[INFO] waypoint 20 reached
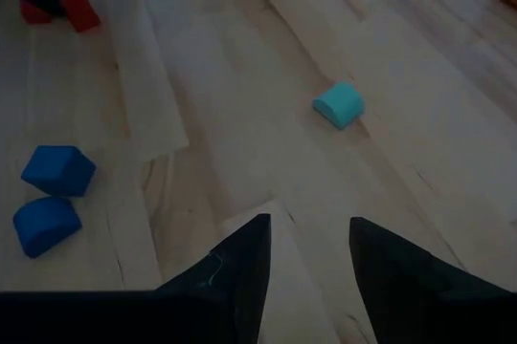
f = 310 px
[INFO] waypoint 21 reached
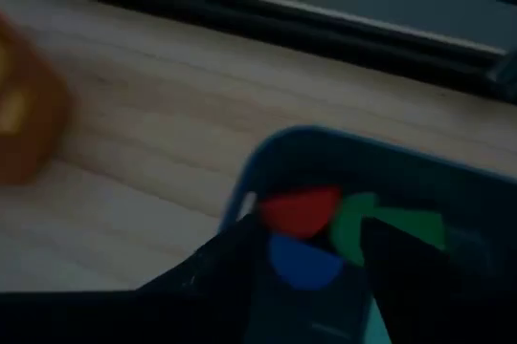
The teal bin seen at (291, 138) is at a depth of 15 cm.
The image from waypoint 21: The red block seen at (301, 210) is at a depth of 16 cm.
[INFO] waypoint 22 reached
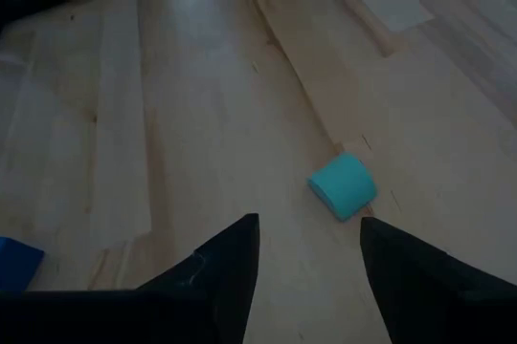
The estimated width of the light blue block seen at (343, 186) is 3 cm.
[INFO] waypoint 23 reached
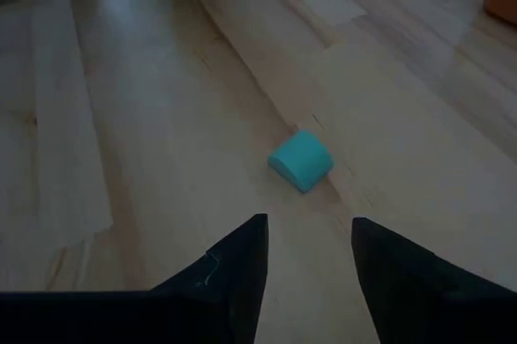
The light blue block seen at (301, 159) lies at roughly 20 cm from the camera.
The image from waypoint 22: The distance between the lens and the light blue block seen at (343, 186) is 19 cm.
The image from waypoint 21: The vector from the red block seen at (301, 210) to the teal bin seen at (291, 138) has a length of 4 cm.
